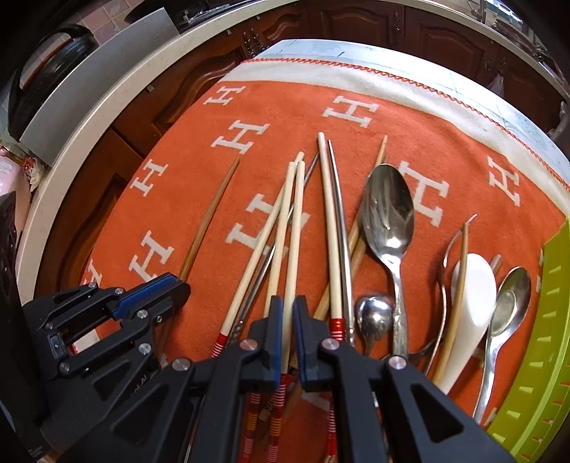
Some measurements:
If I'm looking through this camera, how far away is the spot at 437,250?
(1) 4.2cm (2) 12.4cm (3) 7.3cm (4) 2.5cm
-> 2
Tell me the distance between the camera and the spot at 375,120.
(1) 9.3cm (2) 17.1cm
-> 2
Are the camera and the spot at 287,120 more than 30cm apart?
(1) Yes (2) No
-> 2
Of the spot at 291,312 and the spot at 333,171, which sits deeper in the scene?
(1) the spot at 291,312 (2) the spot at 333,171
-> 2
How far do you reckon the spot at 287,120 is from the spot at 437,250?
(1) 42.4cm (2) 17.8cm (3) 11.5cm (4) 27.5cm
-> 2
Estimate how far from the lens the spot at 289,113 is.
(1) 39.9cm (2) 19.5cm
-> 2
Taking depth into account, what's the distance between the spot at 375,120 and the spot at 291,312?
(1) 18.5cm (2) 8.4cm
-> 1
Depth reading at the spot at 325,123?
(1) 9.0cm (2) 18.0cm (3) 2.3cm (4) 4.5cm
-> 2
